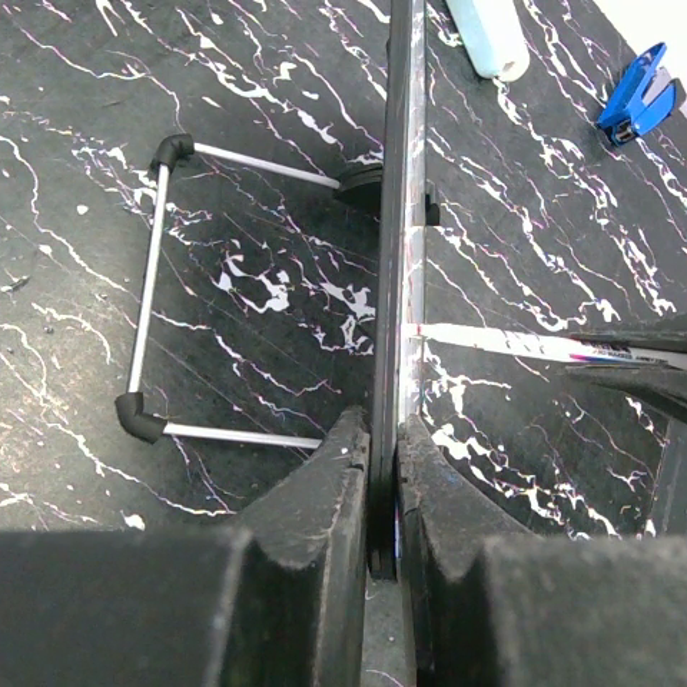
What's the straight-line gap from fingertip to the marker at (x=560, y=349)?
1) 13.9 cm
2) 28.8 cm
1) 13.9 cm
